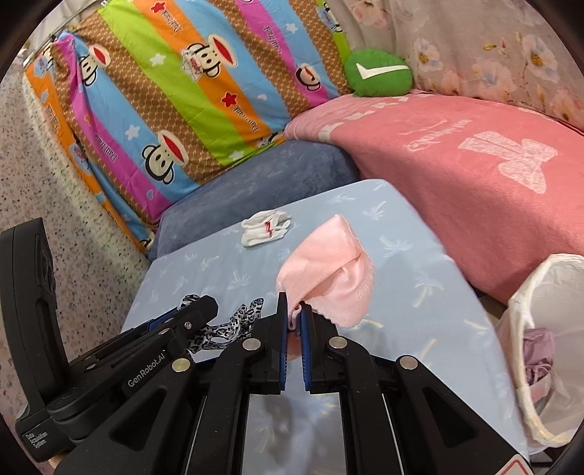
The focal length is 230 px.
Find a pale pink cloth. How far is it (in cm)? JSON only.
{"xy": [329, 273], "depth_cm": 11.1}
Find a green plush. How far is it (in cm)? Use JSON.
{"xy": [369, 81], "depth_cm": 85.8}
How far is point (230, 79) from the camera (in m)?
0.708
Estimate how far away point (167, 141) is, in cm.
74.0
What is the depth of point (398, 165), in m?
0.463
